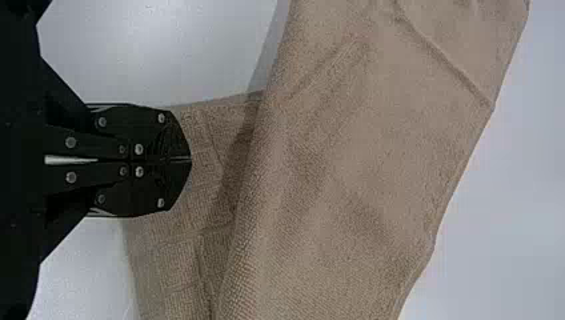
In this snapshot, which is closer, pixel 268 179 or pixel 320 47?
pixel 268 179

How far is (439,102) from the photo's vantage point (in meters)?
0.302

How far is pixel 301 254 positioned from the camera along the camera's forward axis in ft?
0.715

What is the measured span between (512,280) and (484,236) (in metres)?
0.051

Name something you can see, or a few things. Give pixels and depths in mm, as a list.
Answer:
- towel (345, 174): 246 mm

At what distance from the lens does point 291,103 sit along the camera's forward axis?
24.1 centimetres

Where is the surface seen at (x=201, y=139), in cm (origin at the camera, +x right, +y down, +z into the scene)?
(-6.2, -1.4, 21.2)

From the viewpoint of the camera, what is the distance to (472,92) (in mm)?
321

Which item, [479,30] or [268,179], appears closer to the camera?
[268,179]

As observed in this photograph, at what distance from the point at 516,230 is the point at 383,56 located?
228 millimetres

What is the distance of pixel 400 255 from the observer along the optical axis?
0.803 ft

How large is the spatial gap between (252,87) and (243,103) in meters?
0.017

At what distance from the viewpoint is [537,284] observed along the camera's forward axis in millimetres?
291

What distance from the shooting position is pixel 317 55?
25.9cm

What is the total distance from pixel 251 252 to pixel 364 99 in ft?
0.549

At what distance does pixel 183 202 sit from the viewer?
0.199 meters

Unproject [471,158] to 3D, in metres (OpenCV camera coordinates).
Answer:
(0.193, -0.001, 0.301)

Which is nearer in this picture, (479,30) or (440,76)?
(440,76)
